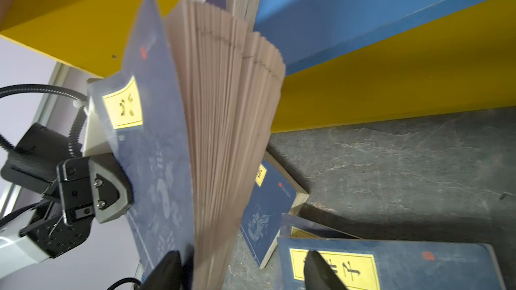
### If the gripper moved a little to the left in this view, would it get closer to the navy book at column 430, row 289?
no

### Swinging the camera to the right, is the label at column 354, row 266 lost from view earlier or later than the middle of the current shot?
later

